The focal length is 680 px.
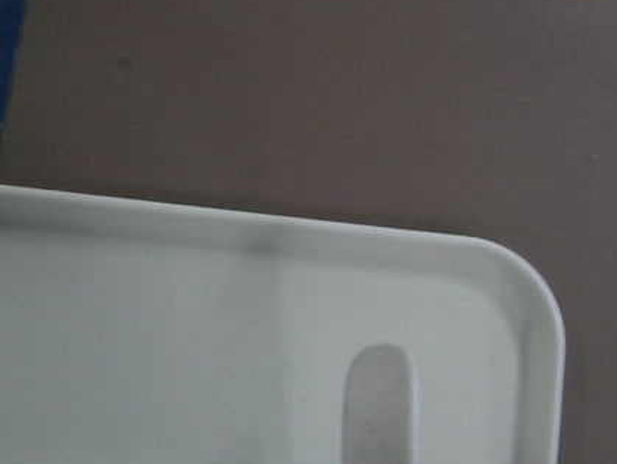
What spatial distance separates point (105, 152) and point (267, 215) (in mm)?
58

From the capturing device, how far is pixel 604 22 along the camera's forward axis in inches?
9.53

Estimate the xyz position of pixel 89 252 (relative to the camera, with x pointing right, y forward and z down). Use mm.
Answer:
(-71, 224, 7)

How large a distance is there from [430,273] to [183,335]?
0.084m

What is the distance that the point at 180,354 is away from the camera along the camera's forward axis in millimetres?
221

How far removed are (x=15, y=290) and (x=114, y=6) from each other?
0.330 ft

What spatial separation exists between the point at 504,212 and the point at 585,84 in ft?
0.181

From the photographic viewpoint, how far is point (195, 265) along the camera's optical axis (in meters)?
0.225

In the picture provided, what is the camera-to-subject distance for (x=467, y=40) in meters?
0.240

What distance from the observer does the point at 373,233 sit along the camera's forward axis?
0.223 m

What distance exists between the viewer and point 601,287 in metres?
0.233

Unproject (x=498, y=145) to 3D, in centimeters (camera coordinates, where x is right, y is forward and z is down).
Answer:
(6.6, 23.7, -3.0)

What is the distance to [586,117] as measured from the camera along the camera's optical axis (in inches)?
9.40

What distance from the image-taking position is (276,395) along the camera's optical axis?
220 mm

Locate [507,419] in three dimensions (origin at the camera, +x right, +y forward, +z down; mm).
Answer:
(65, 224, 62)

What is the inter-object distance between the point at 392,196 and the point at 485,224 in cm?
3.3

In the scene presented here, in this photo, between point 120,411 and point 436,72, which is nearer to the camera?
point 120,411

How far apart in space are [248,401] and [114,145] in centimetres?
9.5

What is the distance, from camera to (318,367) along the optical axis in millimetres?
222
